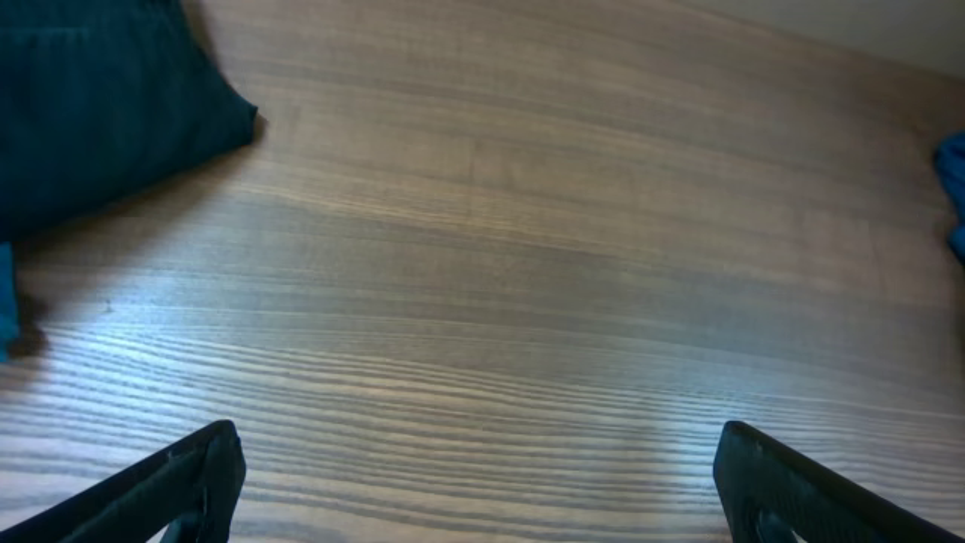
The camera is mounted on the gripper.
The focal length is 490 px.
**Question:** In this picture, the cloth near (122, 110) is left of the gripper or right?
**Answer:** left

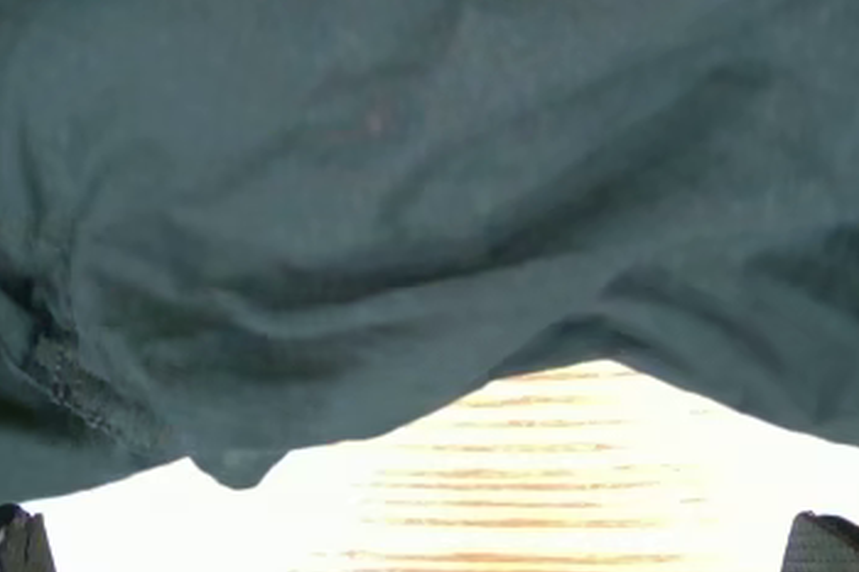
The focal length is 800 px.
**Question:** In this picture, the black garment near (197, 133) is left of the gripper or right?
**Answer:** left

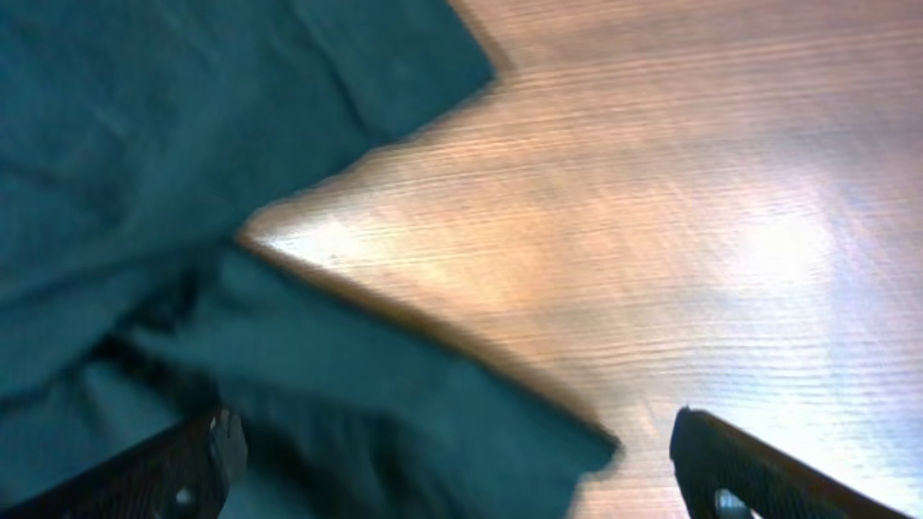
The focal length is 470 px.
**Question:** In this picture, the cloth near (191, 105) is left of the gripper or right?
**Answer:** left

